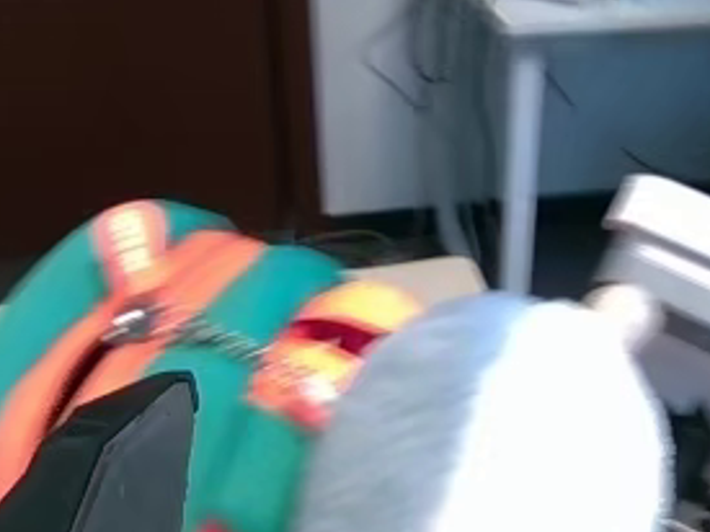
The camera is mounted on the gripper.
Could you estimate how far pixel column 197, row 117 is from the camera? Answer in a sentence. The depth of pixel column 197, row 117 is 93 inches.
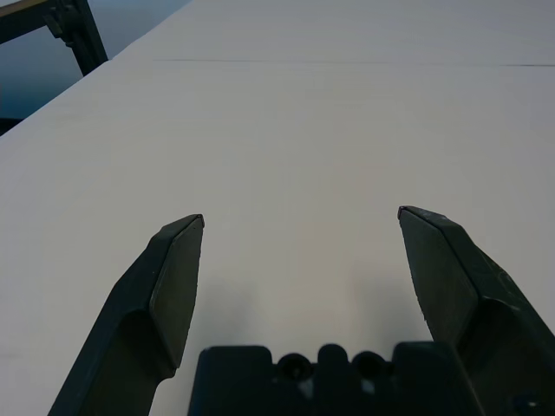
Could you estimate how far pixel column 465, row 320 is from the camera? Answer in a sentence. The depth of pixel column 465, row 320 is 3 inches.
